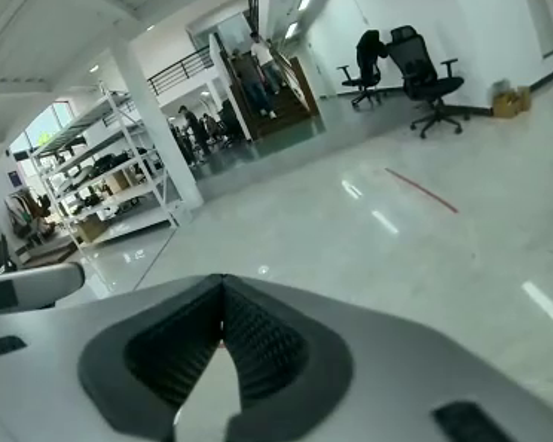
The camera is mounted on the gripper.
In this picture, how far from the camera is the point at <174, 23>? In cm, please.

Its depth is about 423.7 cm.

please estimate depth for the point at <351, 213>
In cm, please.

About 163.5 cm.

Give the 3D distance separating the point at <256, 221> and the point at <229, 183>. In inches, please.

roughly 45.2 in

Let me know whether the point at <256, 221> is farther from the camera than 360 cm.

No.

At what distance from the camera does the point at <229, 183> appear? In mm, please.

About 3019 mm from the camera.

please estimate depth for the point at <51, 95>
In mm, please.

About 2038 mm.

